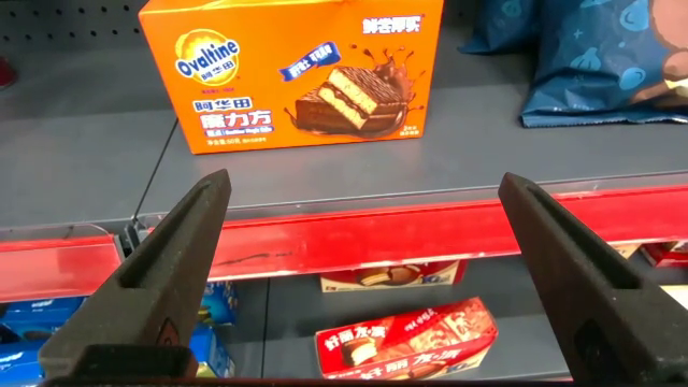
Is the orange wafer box at (291,70) more distant from the camera than 50 centimeters?
No
Quick one: how much further out is the surface at (520,285) than the surface at (622,275)? Reply in plain English.
Approximately 54.2 centimeters.
What's the distance from my viewpoint to the surface at (275,71)? Reply in plain English.
Close to 22.0 centimeters.
Tell me the distance from the viewpoint to the surface at (373,299). Reply in plain English.
The depth is 61.0 centimeters.
Is it the surface at (203,235) or the surface at (47,108) that's farther from the camera? Reply in plain English.
The surface at (47,108) is the farther one.
So how far away from us is the surface at (201,146) in this picture? Reply in plain English.
Maybe 25.4 centimeters.
